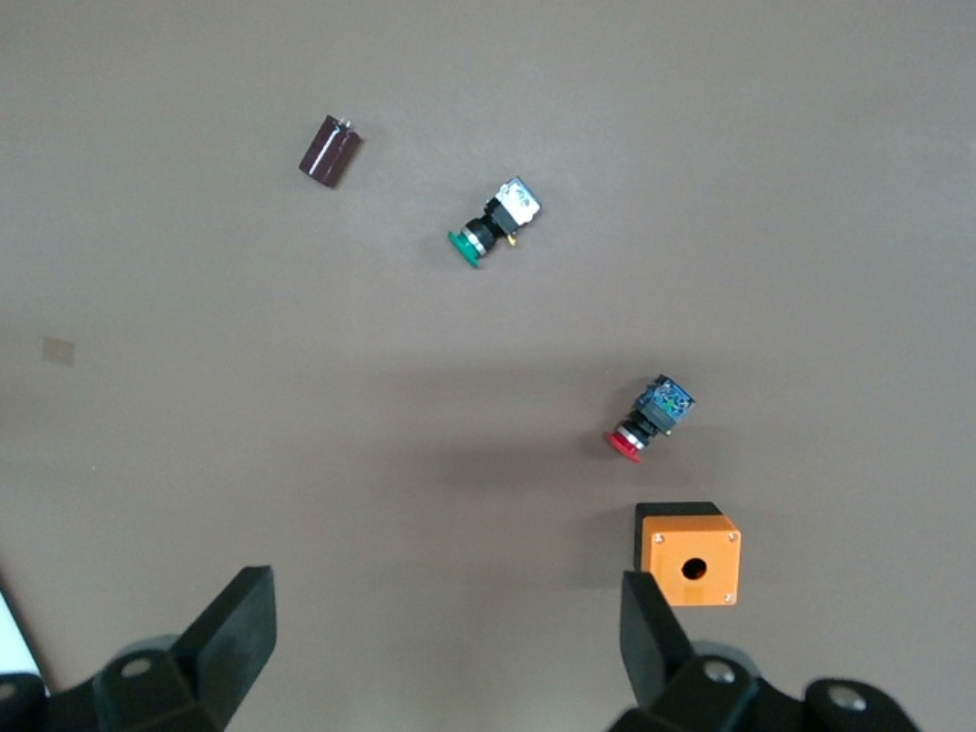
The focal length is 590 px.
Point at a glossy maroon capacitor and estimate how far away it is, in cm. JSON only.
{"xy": [333, 145], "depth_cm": 48.6}
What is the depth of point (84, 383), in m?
0.55
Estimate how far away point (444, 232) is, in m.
0.52
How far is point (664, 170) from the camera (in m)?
0.51
